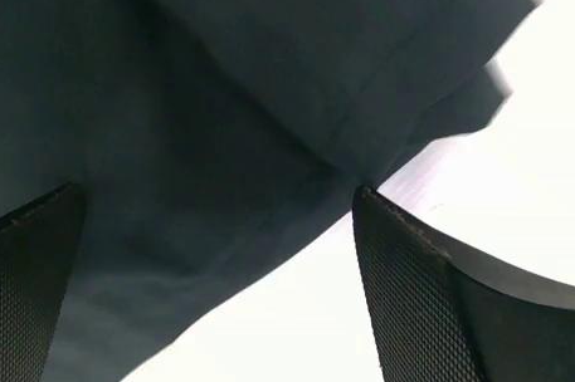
<question>Project the fingertip-to-stitched hem at (x=399, y=101) vector onto the approach axis: how long is it? Give it in centimeters.</question>
<answer>about 1.6 cm</answer>
<question>How far must the arm move sideways so the gripper is aligned with the stitched hem at (x=399, y=101)? Give it in centimeters.</question>
<answer>5.3 cm to the right</answer>
